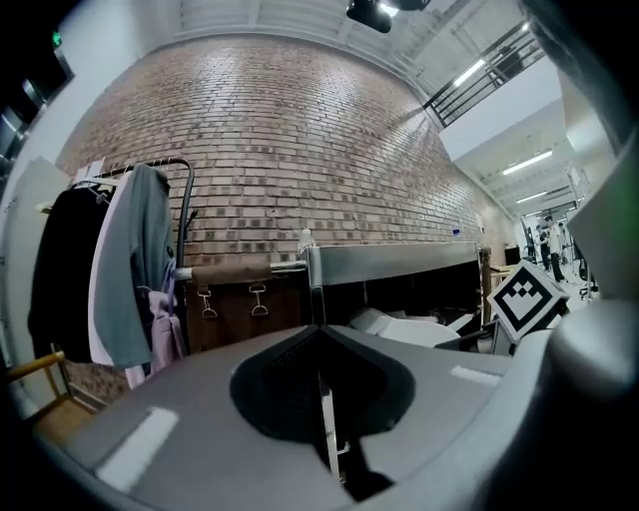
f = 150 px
> What distance separates the surface at (201,319) from the camera? Report lengths in metres. Return JSON.
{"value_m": 0.248}
> I need to know: is the surface at (248,196) over 0.5 m from the camera? Return JSON.
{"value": true}
> From where the camera is, is the surface at (403,200) the more distant one compared to the surface at (242,162)? Return JSON.
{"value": true}
> I want to know how far the surface at (242,162) is from the surface at (403,200). Report lengths in metres. Return JSON.
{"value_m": 1.180}
> As seen in the photo, which lies farther from the camera: the surface at (443,165) or the surface at (404,238)? Return JSON.
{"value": "surface at (443,165)"}
> What is the distance between the camera and the surface at (428,129)? Report lengths in metres. Return JSON.
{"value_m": 1.707}
